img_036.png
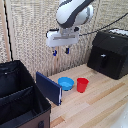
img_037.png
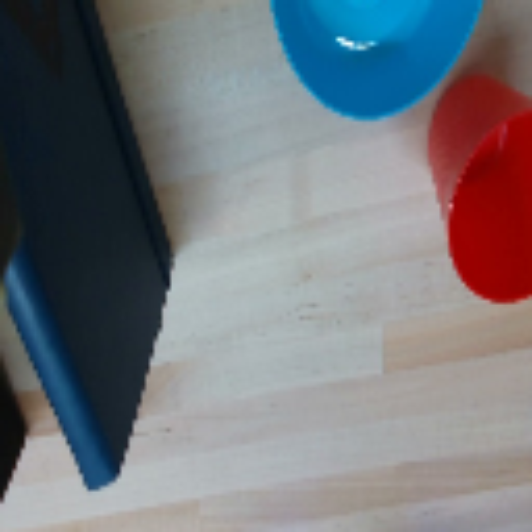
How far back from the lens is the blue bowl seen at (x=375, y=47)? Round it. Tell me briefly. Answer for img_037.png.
Looks like 32cm.
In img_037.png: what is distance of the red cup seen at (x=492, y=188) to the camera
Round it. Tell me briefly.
Estimated at 34cm.
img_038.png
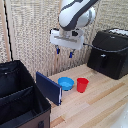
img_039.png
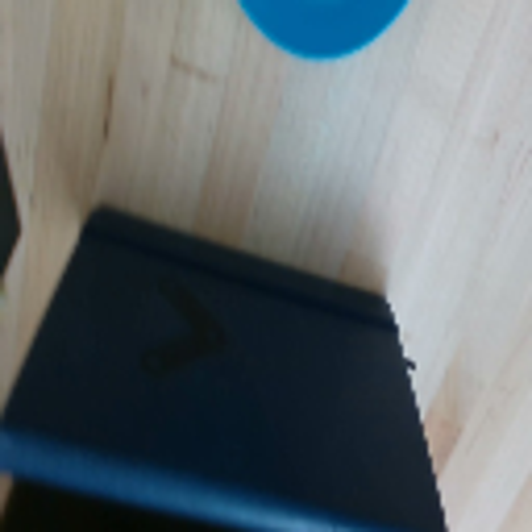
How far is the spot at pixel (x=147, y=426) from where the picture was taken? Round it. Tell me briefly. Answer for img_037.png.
Roughly 42cm from the viewpoint.
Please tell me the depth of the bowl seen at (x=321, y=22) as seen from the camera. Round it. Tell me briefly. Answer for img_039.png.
Approximately 28cm.
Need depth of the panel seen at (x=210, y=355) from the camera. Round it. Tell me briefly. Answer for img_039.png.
About 25cm from the camera.
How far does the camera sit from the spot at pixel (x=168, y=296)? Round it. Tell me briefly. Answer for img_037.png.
38cm.
